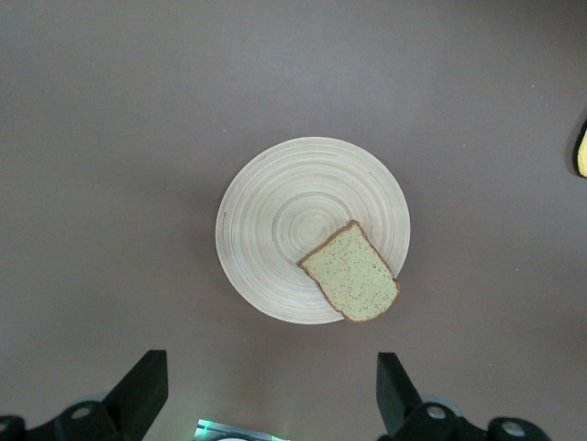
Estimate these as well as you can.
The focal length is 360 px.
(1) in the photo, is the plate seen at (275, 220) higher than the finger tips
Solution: yes
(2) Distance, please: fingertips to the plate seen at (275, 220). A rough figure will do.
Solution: 41 cm
